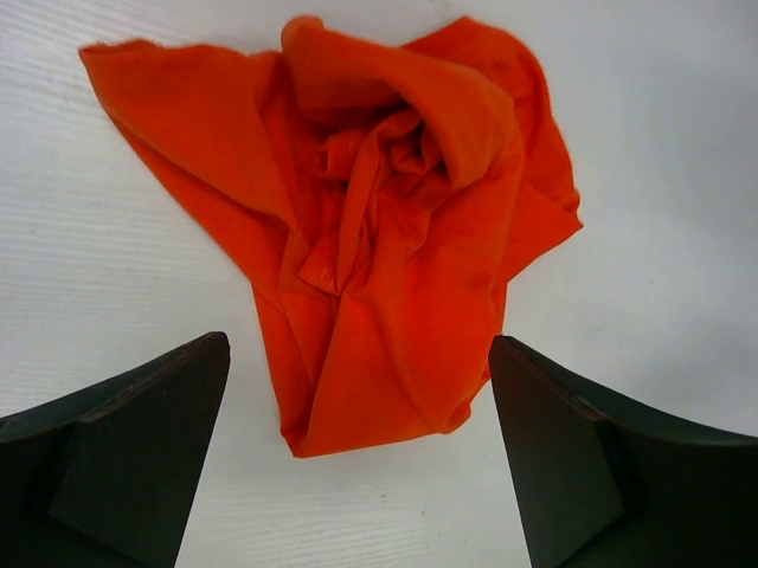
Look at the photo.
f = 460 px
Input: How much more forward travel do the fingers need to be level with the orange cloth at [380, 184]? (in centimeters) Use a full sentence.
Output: The gripper's remaining advance to be level with the orange cloth at [380, 184] is 10.0 centimeters.
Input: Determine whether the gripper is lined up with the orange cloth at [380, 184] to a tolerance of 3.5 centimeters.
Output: Yep
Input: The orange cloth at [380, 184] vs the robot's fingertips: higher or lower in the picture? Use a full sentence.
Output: The orange cloth at [380, 184] is higher in the picture.
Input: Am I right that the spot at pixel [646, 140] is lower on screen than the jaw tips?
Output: Nope.
